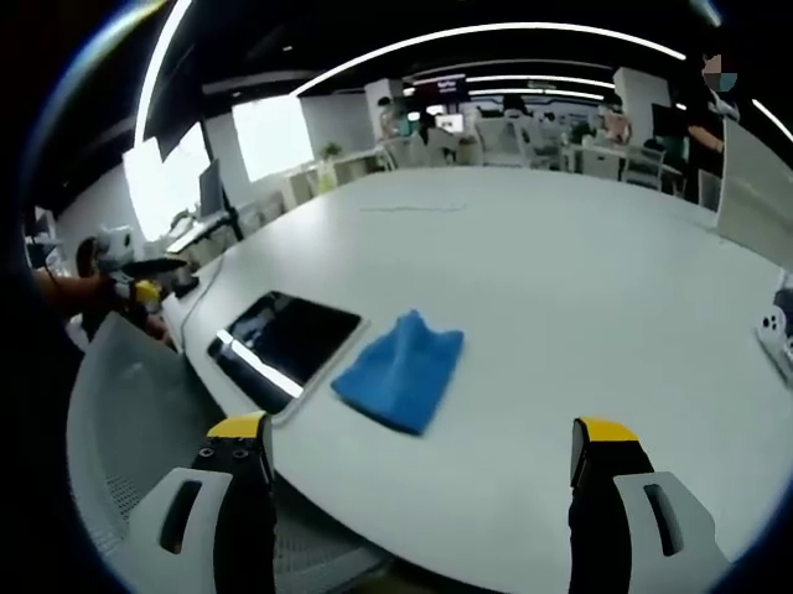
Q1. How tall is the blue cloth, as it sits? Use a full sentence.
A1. The blue cloth stands 17 mm high.

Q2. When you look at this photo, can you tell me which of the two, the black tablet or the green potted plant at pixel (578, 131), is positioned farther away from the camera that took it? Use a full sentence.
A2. Depth comparison of the black tablet and the green potted plant at pixel (578, 131): the farther is the green potted plant.

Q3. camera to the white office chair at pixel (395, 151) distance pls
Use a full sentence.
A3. From where the picture was taken, the white office chair at pixel (395, 151) is about 2132 mm away.

